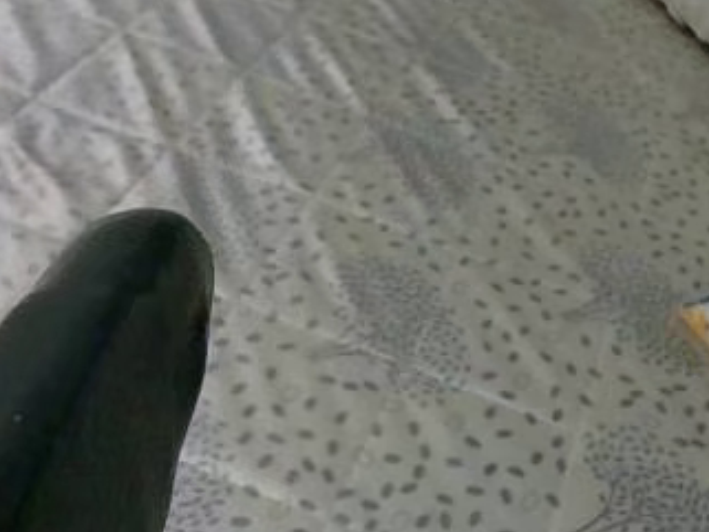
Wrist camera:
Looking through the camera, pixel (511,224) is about 58.7 cm away.
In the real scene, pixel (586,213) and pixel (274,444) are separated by 27.8 cm, point to point.
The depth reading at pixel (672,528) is 45.3 cm.
